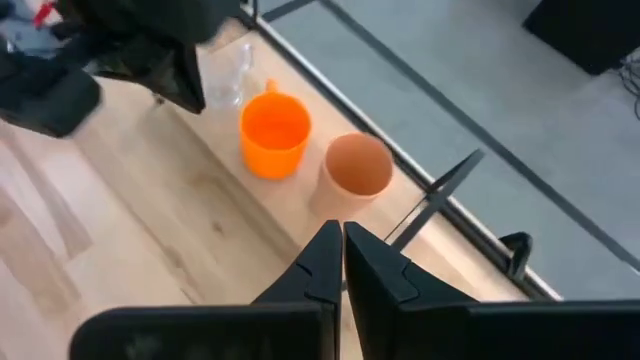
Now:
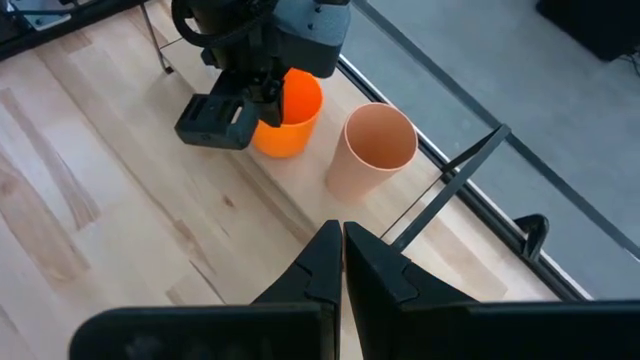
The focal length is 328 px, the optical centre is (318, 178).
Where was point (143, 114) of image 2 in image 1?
[135, 144]
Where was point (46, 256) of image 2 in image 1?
[38, 286]
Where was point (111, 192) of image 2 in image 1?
[103, 221]
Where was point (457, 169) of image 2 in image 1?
[440, 188]
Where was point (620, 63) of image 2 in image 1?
[608, 77]
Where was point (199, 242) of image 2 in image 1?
[189, 268]
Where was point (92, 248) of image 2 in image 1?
[84, 276]
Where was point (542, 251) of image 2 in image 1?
[528, 269]
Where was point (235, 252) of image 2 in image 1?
[224, 277]
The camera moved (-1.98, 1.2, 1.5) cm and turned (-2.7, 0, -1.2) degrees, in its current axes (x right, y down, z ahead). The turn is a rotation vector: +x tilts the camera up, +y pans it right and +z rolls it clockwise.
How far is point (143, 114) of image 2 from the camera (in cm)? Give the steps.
Same point in image 1: (135, 144)
Lens distortion: small
Without the rotation = (135, 144) rotated by (2.7, 0, 1.2) degrees = (135, 124)
Shift in y = 124 - 114 = 10 px
Pixels from centre = 124 - 178 = -54 px
Depth = (focal length · move down - pixels from centre · move ahead) / shift = (328 · 1.2 - (-54) · 1.5) / 10 = (393.6 - (-81)) / 10 = 474.6 / 10 = 47.5 cm
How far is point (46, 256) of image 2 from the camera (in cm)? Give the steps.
Same point in image 1: (38, 286)
Lens distortion: small
Without the rotation = (38, 286) rotated by (2.7, 0, 1.2) degrees = (40, 263)
Shift in y = 263 - 256 = 7 px, too small to triangulate
Estimated depth ≈ 38.0 cm
